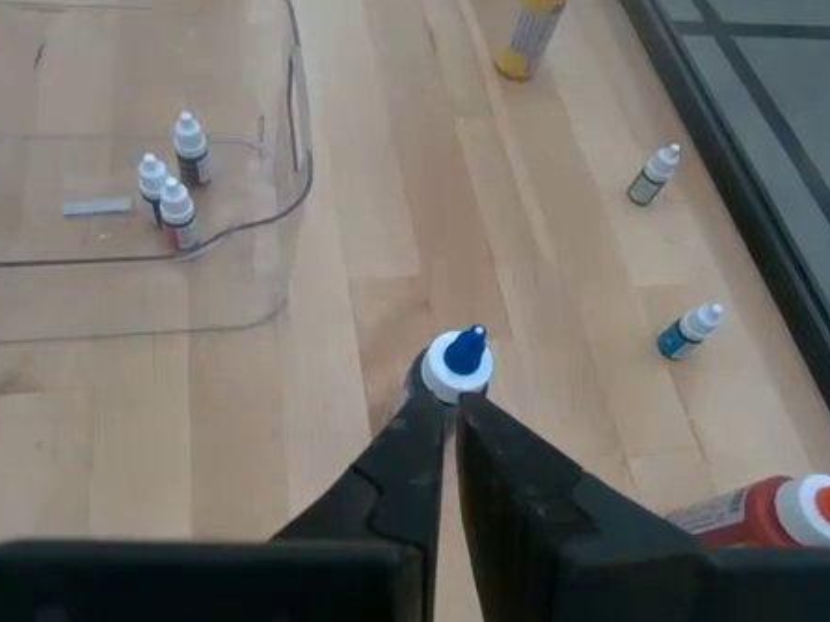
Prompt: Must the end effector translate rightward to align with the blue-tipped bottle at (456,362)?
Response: Yep.

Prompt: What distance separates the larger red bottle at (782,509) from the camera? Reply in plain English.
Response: Approximately 0.249 metres.

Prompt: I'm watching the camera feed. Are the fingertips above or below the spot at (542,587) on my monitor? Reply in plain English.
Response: In the picture, the fingertips are above the spot at (542,587).

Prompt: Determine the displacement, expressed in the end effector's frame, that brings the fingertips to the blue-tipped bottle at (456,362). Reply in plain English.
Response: It's 0.015 metres right, 0.039 metres down and 0.123 metres forward in the gripper's frame.

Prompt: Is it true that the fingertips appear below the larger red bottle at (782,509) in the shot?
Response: Nope.

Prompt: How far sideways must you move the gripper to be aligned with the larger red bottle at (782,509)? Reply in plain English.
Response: 0.152 metres right.

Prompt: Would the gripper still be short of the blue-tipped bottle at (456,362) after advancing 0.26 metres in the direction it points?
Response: Nope.

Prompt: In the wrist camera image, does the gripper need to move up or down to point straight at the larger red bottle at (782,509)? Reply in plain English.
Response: Move down in the image.

